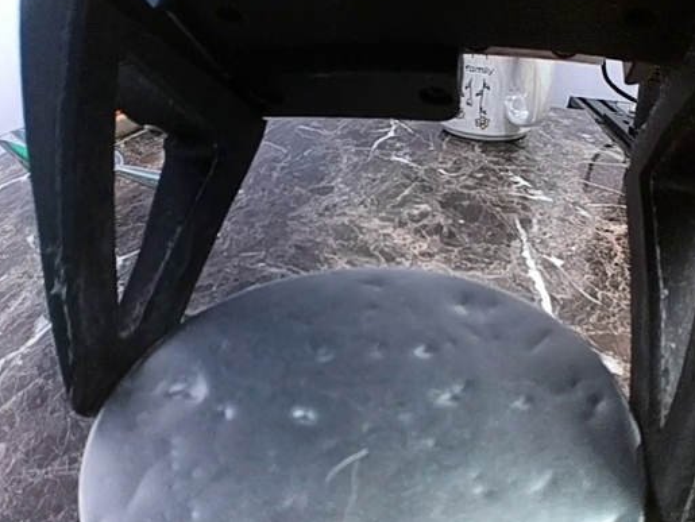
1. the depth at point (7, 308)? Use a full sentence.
Point (7, 308) appears at a camera distance of 19.8 centimeters.
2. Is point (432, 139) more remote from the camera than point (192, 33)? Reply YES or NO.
YES
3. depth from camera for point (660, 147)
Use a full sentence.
Point (660, 147) appears at a camera distance of 6.1 centimeters.
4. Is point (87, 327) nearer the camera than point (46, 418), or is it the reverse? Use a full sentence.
Of point (87, 327) and point (46, 418), the one in front from the camera's view is point (87, 327).
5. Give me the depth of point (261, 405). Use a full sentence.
By my estimate, point (261, 405) is 6.6 centimeters from the camera.
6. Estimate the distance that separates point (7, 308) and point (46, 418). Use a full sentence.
In the real scene, point (7, 308) and point (46, 418) are separated by 9.4 centimeters, point to point.
